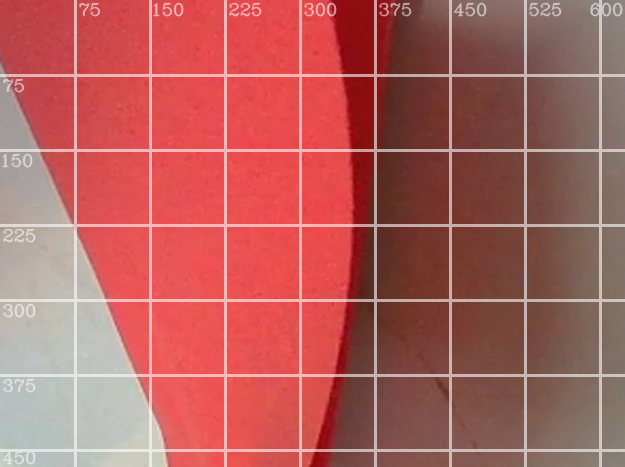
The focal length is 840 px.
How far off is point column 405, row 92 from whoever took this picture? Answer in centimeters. roughly 9 cm
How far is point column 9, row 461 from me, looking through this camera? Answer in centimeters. roughly 27 cm
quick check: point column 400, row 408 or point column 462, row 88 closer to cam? point column 462, row 88
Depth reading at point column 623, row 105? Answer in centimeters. roughly 8 cm
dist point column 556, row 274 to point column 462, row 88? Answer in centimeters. roughly 2 cm
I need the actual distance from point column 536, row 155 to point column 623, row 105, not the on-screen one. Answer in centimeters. roughly 1 cm
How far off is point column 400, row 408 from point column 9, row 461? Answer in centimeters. roughly 19 cm
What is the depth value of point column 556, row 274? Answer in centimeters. roughly 9 cm
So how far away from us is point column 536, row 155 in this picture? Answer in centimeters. roughly 8 cm
